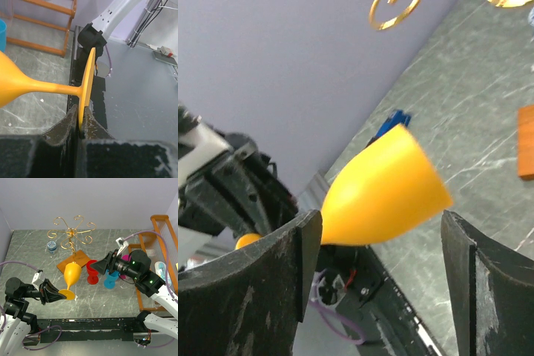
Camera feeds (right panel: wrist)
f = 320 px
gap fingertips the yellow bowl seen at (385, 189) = 8.8 centimeters
